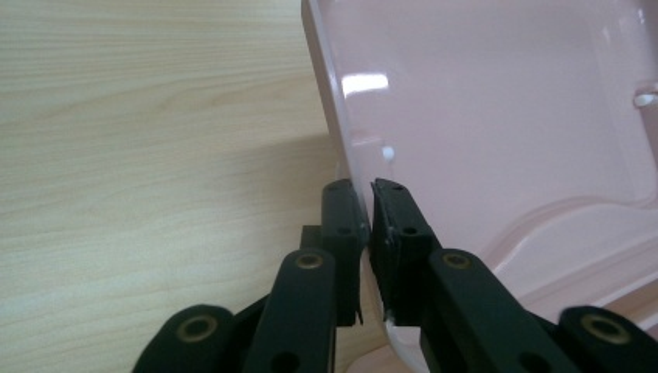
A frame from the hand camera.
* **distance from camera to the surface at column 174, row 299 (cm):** 20
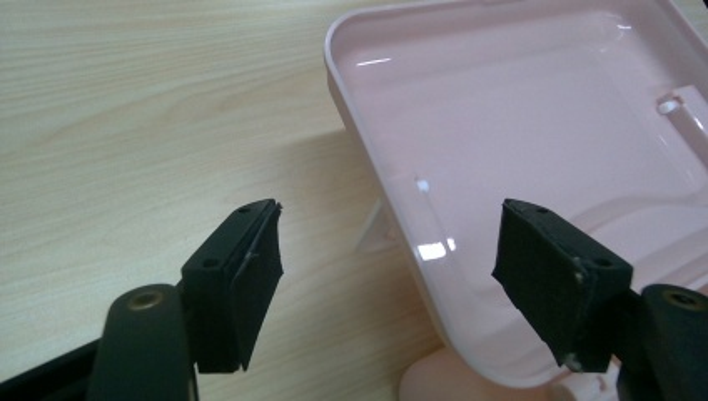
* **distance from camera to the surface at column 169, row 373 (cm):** 5
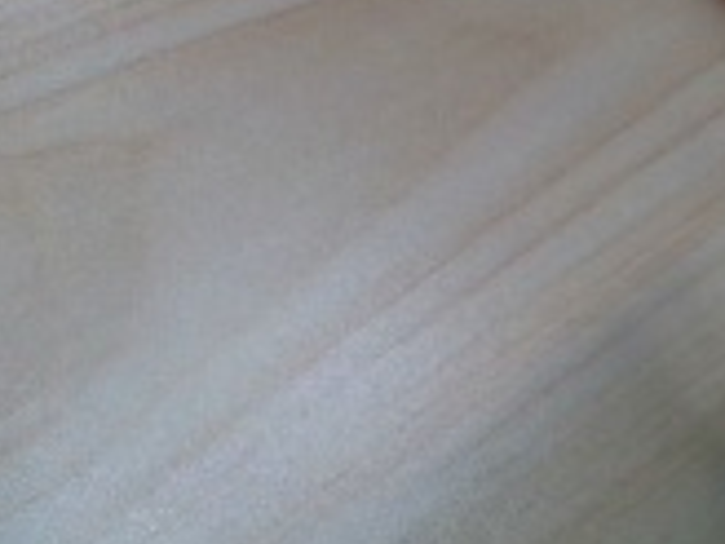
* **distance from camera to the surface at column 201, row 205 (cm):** 11
